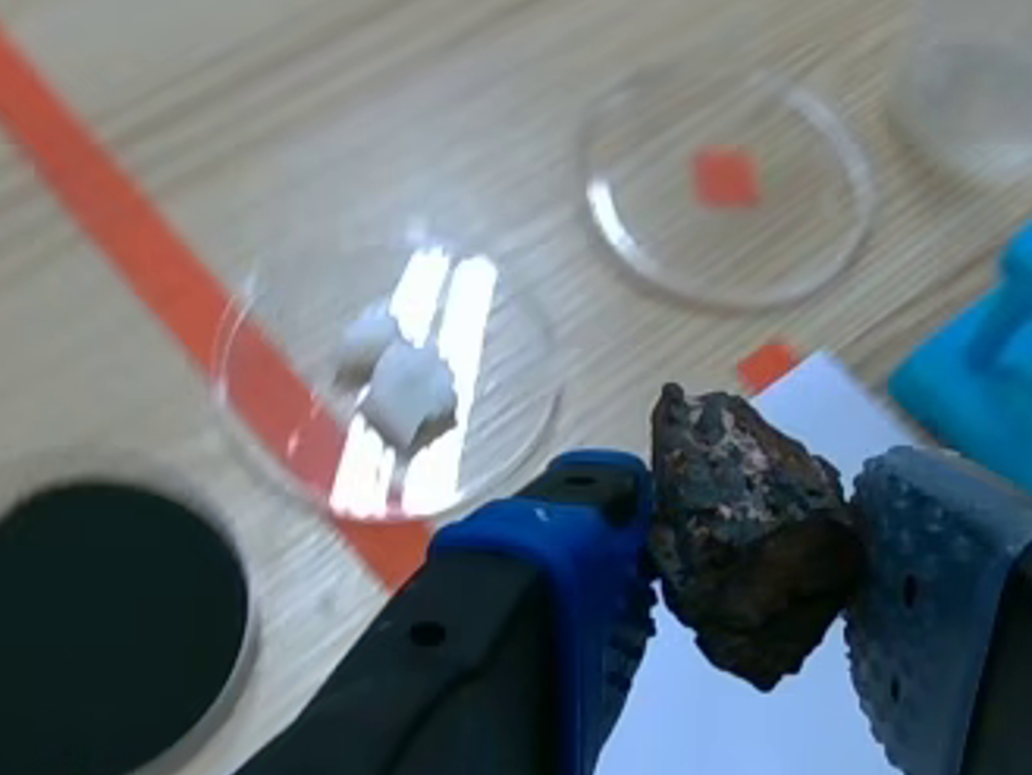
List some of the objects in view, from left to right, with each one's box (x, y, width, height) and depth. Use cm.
1. clear petri dish: [213, 229, 348, 292], 33.2 cm
2. white stone: [336, 301, 69, 85], 32.8 cm
3. white stone: [361, 342, 97, 113], 32.3 cm
4. clear petri dish: [580, 63, 295, 248], 38.0 cm

